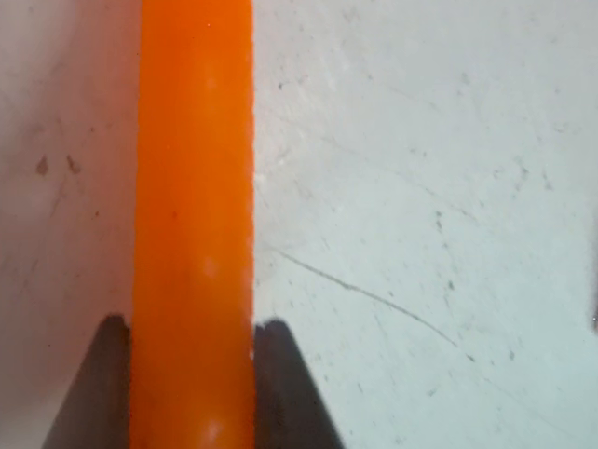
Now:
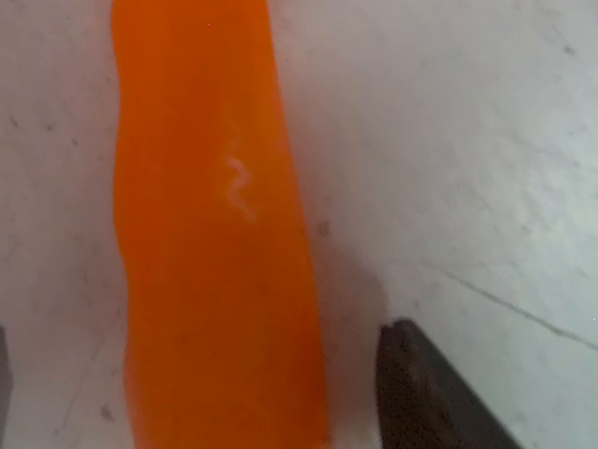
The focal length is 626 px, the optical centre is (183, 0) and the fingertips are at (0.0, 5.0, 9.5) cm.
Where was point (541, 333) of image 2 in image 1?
[336, 289]
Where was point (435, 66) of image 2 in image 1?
[287, 87]
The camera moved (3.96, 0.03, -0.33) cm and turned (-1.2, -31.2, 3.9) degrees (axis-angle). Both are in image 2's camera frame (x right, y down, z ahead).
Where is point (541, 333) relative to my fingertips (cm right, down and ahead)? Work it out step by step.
In image 1: (336, 289)
Lens distortion: small
Corrected for the turn = (336, 289) rotated by (1.2, 31.2, -3.9) degrees = (833, 350)
Parallax in x = 833 - 541 = 292 px
Pixels from centre = 833 - 183 = 650 px
Depth = (focal length * move right - pixels from centre * move ahead) / parallax = (626 * 3.96 - 650 * (-0.33)) / 292 = (2478.96 - (-214.5)) / 292 = 2693.46 / 292 = 9.2 cm
Right of the camera ≈ 5.3 cm
Down from the camera ≈ 4.6 cm
From the fingertips = (right, down, depth) - fingertips = (5.3, 4.6, 9.2) - (0.0, 5.0, 9.5) = (5.3, -0.4, -0.3) cm
Between the fingers? no
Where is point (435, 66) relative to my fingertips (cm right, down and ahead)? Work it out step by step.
In image 1: (287, 87)
Lens distortion: small
Corrected for the turn = (287, 87) rotated by (1.2, 31.2, -3.9) degrees = (727, 74)
Parallax in x = 727 - 435 = 292 px
Pixels from centre = 727 - 183 = 544 px
Depth = (focal length * move right - pixels from centre * move ahead) / parallax = (626 * 3.96 - 544 * (-0.33)) / 292 = (2478.96 - (-179.52)) / 292 = 2658.48 / 292 = 9.1 cm
Right of the camera = (x - centre x) * depth / focal length = (435 - 183) * 9.1 / 626 = 3.7 cm
Down from the camera = (y - centre y) * depth / focal length = (66 - 0) * 9.1 / 626 = 1.0 cm
From the fingertips = (right, down, depth) - fingertips = (3.7, 1.0, 9.1) - (0.0, 5.0, 9.5) = (3.7, -4.0, -0.4) cm
Between the fingers? no
